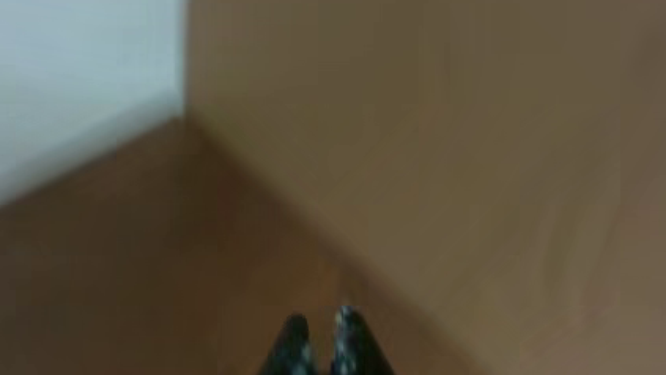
Q1. which one closer to camera, the spot at (137, 364) or the spot at (51, 152)? Use a full sentence.
A1. From the camera's viewpoint, the closer of the spot at (137, 364) and the spot at (51, 152) is the spot at (137, 364).

Q2. which one closer to camera, the spot at (562, 13) or the spot at (471, 300)? Use a full sentence.
A2. From the camera's viewpoint, the closer of the spot at (562, 13) and the spot at (471, 300) is the spot at (562, 13).

Q3. which one closer to camera, the spot at (40, 297) or the spot at (246, 54)? Use a full sentence.
A3. From the camera's viewpoint, the closer of the spot at (40, 297) and the spot at (246, 54) is the spot at (40, 297).

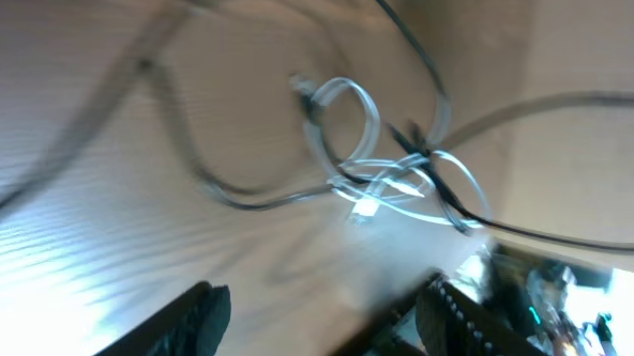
Q4. which one closer to camera, the spot at (551, 113) or the spot at (402, 56)? Use a full sentence.
A4. From the camera's viewpoint, the closer of the spot at (551, 113) and the spot at (402, 56) is the spot at (402, 56).

Q5. which one closer to camera, the spot at (412, 60) or the spot at (503, 336)? Use a full sentence.
A5. From the camera's viewpoint, the closer of the spot at (412, 60) and the spot at (503, 336) is the spot at (503, 336).

Q6. which one closer to camera, the spot at (200, 59) or the spot at (272, 300)? Use a full sentence.
A6. From the camera's viewpoint, the closer of the spot at (200, 59) and the spot at (272, 300) is the spot at (200, 59).

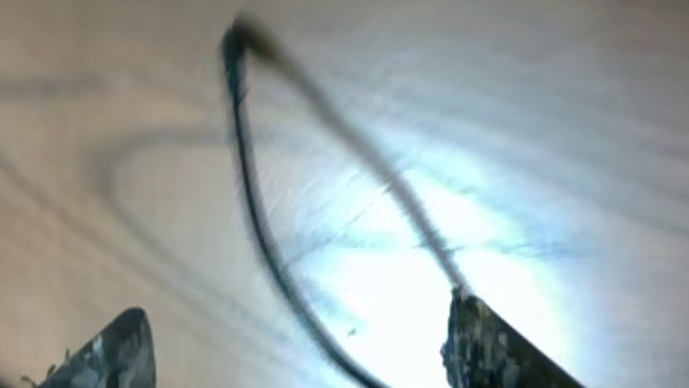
Q7. which one closer to camera, the spot at (317, 332) or the spot at (72, 181)? Use a full sentence.
A7. From the camera's viewpoint, the closer of the spot at (317, 332) and the spot at (72, 181) is the spot at (317, 332).

Q8. which one closer to camera, the spot at (672, 319) or the spot at (260, 162)? Use a full sentence.
A8. From the camera's viewpoint, the closer of the spot at (672, 319) and the spot at (260, 162) is the spot at (672, 319).

Q9. which one closer to camera, the spot at (663, 2) or the spot at (307, 321)? Use a full sentence.
A9. From the camera's viewpoint, the closer of the spot at (663, 2) and the spot at (307, 321) is the spot at (663, 2).

